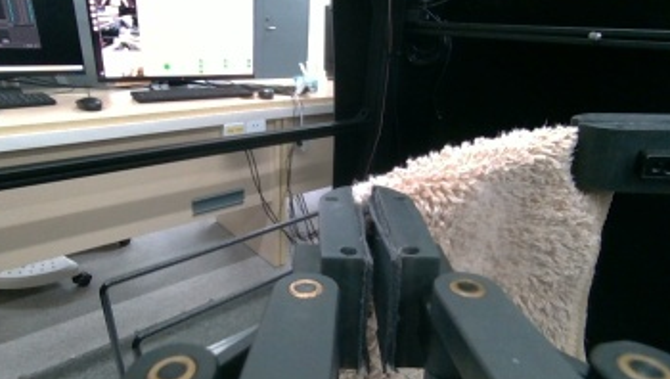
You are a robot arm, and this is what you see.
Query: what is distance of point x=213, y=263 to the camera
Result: approx. 185.2 centimetres
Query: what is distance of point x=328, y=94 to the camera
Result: approx. 174.5 centimetres
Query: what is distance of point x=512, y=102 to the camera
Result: approx. 126.3 centimetres
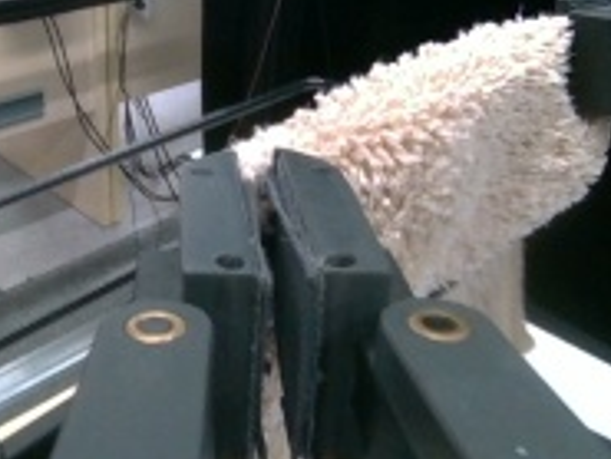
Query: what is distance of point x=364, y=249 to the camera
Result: approx. 8.5 centimetres
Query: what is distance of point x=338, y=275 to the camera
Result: approx. 8.0 centimetres
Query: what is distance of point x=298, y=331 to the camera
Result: approx. 8.5 centimetres
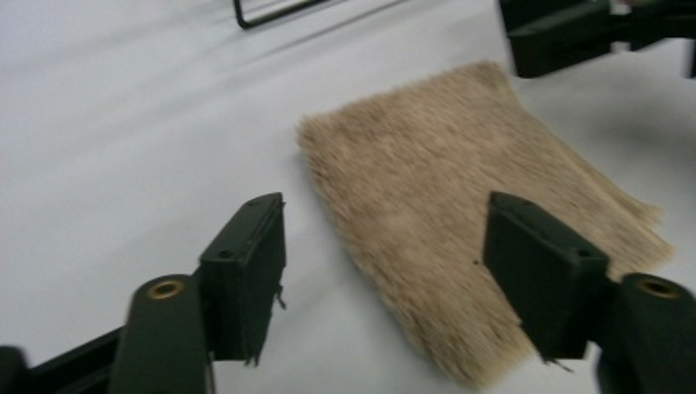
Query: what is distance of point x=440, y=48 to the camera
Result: approx. 23.3 centimetres
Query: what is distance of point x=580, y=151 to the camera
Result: approx. 20.4 centimetres
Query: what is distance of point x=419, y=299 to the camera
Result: approx. 14.3 centimetres
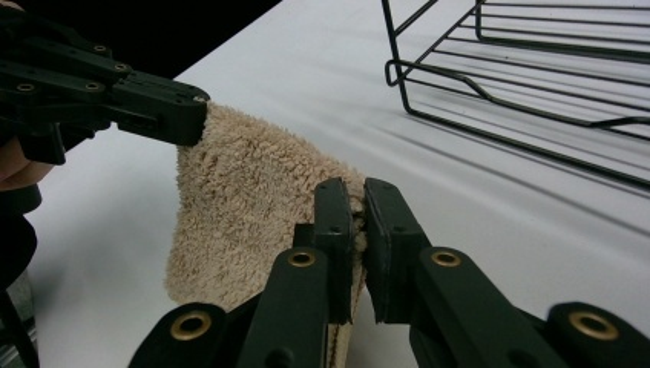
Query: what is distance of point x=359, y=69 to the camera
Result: approx. 32.5 centimetres
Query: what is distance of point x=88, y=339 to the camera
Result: approx. 22.4 centimetres
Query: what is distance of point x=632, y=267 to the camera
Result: approx. 15.0 centimetres
